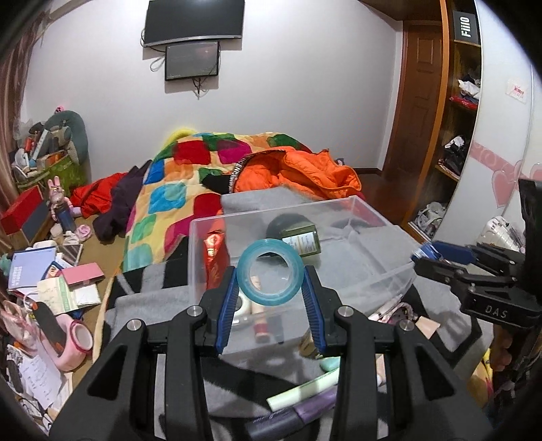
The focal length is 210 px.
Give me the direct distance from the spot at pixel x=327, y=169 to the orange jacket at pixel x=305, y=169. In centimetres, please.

~18.6 cm

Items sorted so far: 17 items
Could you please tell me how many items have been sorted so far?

17 items

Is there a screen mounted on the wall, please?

Yes, there is.

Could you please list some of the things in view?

A clear plastic bin, a colourful blanket, an orange garment, wall-mounted screens, papers and a black gripper are in view.

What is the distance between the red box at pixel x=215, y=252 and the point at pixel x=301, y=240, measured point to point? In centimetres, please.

~11.3 cm

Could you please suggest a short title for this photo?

Clear bin in a cluttered bedroom

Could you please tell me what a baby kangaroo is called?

A baby kangaroo is called a joey.

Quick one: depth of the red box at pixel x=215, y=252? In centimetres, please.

~24.0 cm

